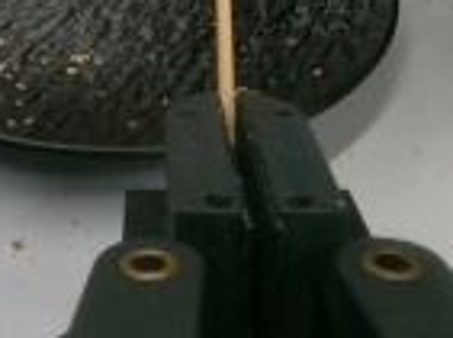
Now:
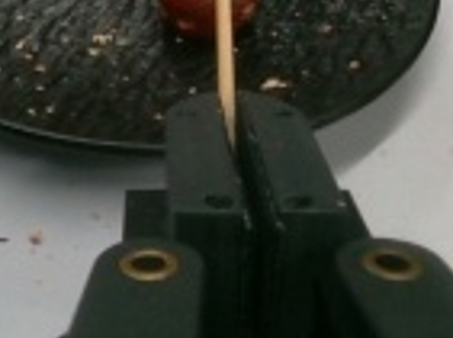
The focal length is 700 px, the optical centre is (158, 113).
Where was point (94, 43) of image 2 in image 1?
[72, 63]
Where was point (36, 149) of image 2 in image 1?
[19, 163]
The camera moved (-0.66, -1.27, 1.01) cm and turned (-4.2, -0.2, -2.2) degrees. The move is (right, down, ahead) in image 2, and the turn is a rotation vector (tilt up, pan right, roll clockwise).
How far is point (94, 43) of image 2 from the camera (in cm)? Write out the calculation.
In image 1: (72, 63)
Lens distortion: small
Without the rotation = (72, 63) rotated by (4.2, 0.2, 2.2) degrees = (77, 8)
Disparity in y = 8 - 43 = -35 px
Pixels from centre = 8 - 113 = -105 px
Depth = (focal length * move down - pixels from centre * move ahead) / disparity = (700 * (-1.27) - (-105) * 1.01) / (-35) = (-889 - (-106.05)) / (-35) = -782.95 / (-35) = 22.4 cm
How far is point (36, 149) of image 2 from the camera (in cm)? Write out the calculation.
In image 1: (19, 163)
Lens distortion: small
Without the rotation = (19, 163) rotated by (4.2, 0.2, 2.2) degrees = (21, 106)
Disparity in y = 106 - 149 = -43 px
Pixels from centre = 106 - 113 = -7 px
Depth = (focal length * move down - pixels from centre * move ahead) / disparity = (700 * (-1.27) - (-7) * 1.01) / (-43) = (-889 - (-7.07)) / (-43) = -881.93 / (-43) = 20.5 cm
